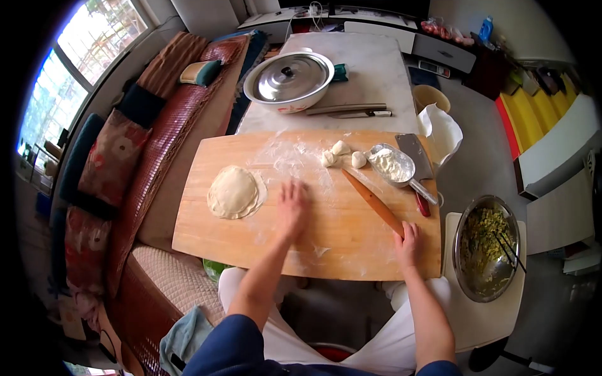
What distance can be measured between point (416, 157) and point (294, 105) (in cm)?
46.9

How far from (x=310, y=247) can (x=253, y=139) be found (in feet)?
1.515

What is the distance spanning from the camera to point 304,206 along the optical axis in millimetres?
568

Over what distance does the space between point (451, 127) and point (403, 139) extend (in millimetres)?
295

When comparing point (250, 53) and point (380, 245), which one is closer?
point (380, 245)

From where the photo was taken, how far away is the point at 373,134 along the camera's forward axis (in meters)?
0.640

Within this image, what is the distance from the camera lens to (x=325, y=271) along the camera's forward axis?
49.7 centimetres

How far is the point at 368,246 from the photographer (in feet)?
1.661

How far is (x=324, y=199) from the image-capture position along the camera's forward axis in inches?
22.91

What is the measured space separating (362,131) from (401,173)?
213 millimetres

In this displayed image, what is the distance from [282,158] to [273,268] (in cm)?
38.5

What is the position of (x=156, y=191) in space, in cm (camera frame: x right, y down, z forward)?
(-78.7, 0.8, 84.6)

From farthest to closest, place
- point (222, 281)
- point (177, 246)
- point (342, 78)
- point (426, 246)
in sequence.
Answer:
point (342, 78), point (177, 246), point (222, 281), point (426, 246)

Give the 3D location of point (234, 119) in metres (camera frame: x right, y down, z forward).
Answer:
(-0.477, -0.494, 1.274)

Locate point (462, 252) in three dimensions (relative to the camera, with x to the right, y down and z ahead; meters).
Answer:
(0.529, 0.206, 0.450)

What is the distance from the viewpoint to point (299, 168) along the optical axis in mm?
643

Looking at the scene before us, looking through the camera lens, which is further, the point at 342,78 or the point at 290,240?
the point at 342,78

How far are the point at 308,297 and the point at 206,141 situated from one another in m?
0.905

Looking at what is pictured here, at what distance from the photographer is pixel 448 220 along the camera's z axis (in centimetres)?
50.0

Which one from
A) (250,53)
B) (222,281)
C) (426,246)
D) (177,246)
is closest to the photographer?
(426,246)

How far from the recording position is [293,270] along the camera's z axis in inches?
20.16

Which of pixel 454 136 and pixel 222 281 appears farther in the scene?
pixel 454 136

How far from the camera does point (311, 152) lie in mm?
654
